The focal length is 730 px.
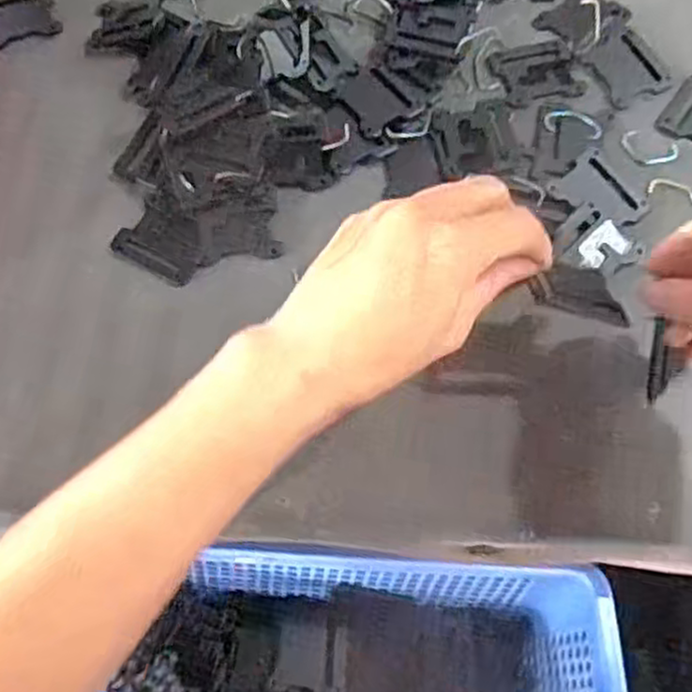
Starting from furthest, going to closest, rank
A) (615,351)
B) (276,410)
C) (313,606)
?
(313,606)
(615,351)
(276,410)

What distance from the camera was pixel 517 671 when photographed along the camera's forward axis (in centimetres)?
44.5

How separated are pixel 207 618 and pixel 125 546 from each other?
0.678 feet

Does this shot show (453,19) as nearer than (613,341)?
No

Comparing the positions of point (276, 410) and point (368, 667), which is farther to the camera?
point (368, 667)

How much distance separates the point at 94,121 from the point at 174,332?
0.492ft

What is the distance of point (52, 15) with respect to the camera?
1.562ft

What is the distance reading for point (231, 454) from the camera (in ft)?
0.872

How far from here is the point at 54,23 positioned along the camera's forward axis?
473mm

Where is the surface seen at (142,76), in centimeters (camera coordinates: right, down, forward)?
(-12.9, -17.0, 44.8)

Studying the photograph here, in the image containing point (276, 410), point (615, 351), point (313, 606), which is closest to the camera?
point (276, 410)

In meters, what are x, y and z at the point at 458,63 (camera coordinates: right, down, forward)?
(0.071, -0.179, 0.469)

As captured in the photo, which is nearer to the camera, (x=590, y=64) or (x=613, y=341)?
(x=613, y=341)

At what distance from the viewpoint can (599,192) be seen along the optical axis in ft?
1.417

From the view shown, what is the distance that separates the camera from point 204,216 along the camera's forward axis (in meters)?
0.409

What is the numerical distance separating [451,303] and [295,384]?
67 millimetres

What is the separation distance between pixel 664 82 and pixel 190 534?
15.87 inches

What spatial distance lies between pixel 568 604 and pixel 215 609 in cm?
20.2

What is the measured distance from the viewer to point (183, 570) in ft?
0.893

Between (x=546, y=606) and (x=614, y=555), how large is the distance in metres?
0.069

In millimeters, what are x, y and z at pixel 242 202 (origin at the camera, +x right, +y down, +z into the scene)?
(-60, -82, 413)

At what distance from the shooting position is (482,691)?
43.8 cm

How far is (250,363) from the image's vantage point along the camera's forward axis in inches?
10.87
